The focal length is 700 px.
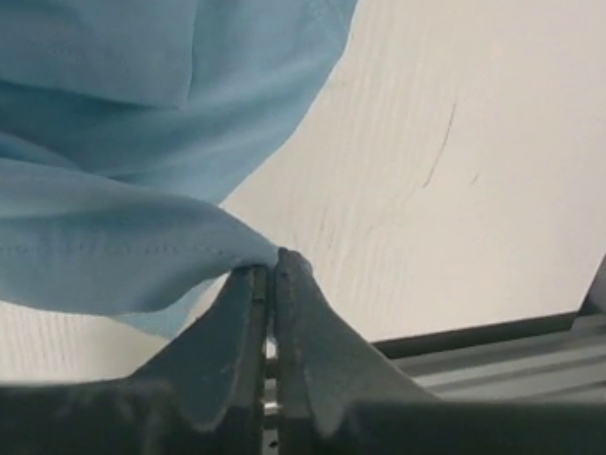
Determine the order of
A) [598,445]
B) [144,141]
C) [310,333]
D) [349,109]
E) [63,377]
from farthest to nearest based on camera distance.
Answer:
[63,377] > [349,109] > [144,141] > [310,333] > [598,445]

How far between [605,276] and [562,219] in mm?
104

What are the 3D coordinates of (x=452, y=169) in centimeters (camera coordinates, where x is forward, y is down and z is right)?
(35.1, -2.9, 7.5)

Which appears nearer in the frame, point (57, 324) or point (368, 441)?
point (368, 441)

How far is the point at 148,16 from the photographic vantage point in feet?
0.786

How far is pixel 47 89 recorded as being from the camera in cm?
24.3

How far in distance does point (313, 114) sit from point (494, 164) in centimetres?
11.1

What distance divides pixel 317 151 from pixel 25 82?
0.431 ft

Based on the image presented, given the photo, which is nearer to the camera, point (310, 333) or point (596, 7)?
point (310, 333)

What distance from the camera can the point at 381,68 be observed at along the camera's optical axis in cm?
29.9

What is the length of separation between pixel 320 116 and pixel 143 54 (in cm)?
9.0

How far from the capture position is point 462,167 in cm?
35.2

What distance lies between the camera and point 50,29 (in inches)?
9.04

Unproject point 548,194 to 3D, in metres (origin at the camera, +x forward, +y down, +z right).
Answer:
(0.389, -0.019, 0.136)

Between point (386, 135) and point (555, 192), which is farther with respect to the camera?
point (555, 192)

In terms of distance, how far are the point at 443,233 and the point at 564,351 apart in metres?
0.170

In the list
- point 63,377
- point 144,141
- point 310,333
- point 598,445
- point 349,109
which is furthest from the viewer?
point 63,377

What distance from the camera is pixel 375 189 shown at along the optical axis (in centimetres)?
34.2

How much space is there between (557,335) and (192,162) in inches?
12.81

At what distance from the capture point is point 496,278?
41.8cm

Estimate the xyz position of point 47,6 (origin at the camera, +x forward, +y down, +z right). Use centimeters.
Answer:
(22.6, -7.5, -8.7)

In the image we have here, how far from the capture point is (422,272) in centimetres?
39.1

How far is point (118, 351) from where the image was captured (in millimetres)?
359
